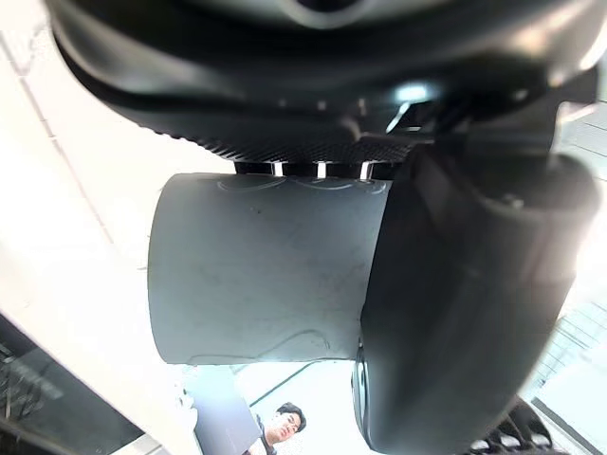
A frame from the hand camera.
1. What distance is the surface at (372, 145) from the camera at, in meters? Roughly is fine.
0.06 m
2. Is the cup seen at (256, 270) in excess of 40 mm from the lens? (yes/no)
yes
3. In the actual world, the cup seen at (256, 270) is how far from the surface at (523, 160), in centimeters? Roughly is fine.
6 cm
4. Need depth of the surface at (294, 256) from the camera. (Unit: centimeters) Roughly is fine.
7 cm
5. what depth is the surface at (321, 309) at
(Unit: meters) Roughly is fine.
0.07 m
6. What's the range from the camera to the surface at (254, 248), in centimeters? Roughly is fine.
7 cm
